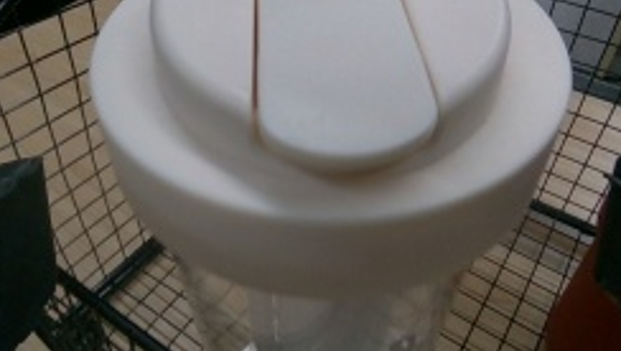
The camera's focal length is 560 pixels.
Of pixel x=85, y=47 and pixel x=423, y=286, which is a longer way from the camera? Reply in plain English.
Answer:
Pixel x=85, y=47 is further.
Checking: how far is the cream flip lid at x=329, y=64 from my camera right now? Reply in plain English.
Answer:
Looks like 7.7 cm.
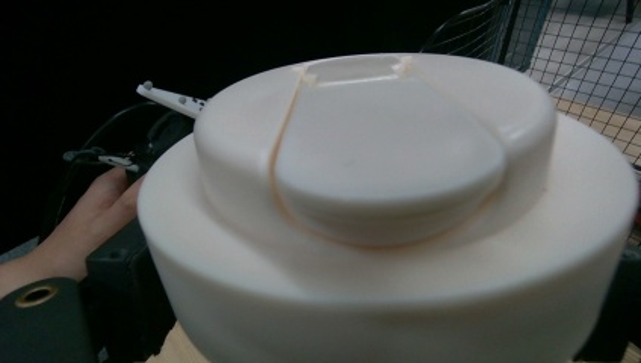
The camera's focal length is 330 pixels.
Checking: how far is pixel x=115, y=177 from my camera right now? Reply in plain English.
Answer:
Looks like 27.7 cm.
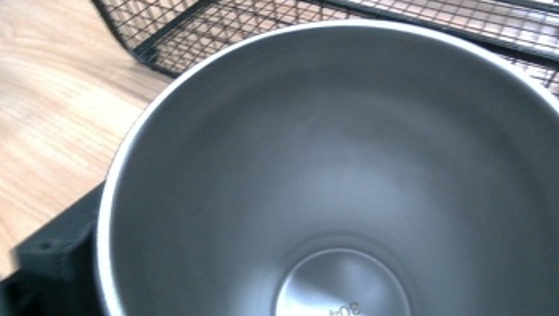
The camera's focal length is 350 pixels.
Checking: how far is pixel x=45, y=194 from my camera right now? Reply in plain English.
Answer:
Looks like 23.9 cm.
